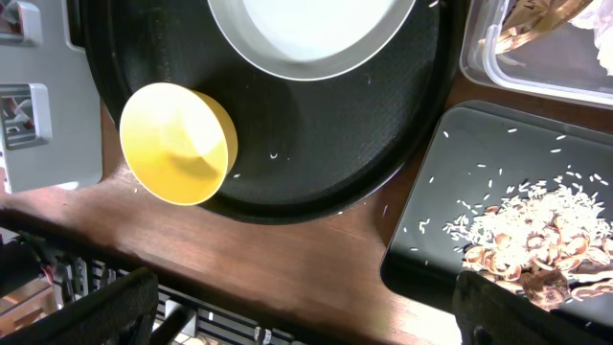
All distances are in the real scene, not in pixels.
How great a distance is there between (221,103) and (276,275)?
20.8 cm

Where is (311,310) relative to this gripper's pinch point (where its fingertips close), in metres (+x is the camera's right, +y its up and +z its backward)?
(0.010, -0.133, -0.278)

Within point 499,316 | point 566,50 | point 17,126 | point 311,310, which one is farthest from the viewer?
point 311,310

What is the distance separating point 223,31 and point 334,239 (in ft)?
0.774

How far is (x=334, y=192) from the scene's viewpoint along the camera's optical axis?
319 millimetres

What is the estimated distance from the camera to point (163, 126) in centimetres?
33.1

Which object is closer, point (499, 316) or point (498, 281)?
point (499, 316)

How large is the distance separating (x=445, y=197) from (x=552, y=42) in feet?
0.484

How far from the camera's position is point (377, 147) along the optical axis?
29.7 centimetres

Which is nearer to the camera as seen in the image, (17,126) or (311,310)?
(17,126)

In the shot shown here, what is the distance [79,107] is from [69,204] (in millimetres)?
166

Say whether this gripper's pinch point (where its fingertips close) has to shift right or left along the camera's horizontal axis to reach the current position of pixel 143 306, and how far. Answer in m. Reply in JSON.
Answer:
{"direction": "left", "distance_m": 0.045}

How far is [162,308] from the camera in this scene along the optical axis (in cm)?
41.2

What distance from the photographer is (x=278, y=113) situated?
312 millimetres

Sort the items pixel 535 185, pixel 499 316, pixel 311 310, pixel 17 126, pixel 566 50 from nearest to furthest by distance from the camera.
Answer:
pixel 499 316
pixel 566 50
pixel 535 185
pixel 17 126
pixel 311 310

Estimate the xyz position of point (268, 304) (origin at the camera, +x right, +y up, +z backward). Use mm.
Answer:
(-44, -166, -387)

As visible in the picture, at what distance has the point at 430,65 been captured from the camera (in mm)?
266

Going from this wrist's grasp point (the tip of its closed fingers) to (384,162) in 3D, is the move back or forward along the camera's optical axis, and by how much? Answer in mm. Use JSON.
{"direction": "forward", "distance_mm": 201}

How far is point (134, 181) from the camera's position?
1.271ft

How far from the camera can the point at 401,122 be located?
0.285m

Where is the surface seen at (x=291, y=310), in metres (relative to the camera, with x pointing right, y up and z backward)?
(-0.015, -0.171, -0.381)

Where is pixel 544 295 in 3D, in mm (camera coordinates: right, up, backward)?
(210, -108, -268)

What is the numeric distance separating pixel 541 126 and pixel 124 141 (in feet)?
1.253

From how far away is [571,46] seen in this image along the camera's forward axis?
0.767 ft

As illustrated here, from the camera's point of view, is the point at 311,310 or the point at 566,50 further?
the point at 311,310

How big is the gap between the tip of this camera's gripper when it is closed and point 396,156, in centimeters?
21.7

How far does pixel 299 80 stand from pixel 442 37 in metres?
0.125
